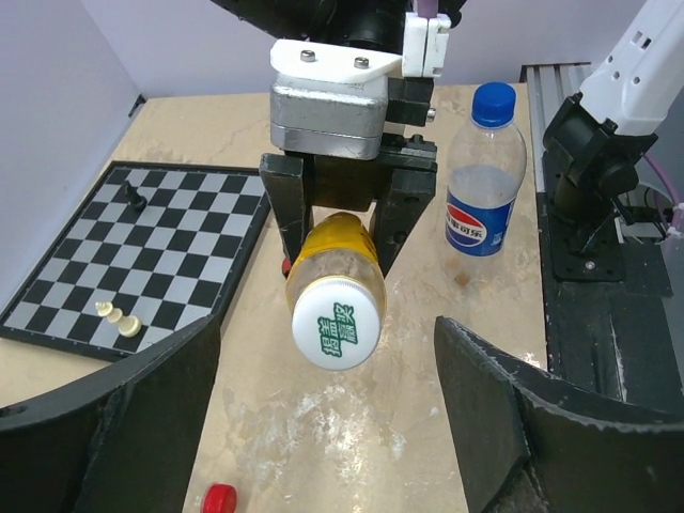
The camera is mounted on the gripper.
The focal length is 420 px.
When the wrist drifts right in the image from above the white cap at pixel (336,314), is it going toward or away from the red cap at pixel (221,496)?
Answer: away from
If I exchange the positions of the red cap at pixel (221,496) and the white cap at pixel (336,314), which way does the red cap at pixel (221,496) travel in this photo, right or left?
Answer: right
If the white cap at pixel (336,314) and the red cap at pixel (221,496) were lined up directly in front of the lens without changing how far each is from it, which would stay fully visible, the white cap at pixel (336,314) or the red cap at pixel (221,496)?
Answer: the white cap
